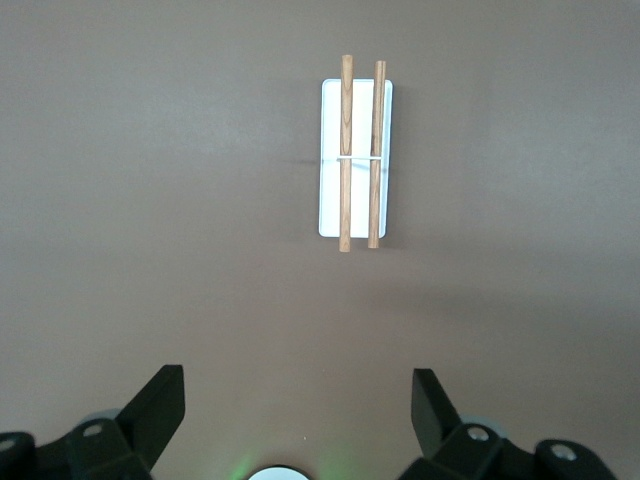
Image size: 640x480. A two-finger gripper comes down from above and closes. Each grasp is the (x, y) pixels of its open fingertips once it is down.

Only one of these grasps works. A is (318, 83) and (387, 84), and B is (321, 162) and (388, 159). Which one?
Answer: B

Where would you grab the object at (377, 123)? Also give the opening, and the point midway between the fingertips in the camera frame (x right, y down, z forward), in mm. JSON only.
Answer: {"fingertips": [[361, 169], [363, 148]], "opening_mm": 27, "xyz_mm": [52, -112, 506]}

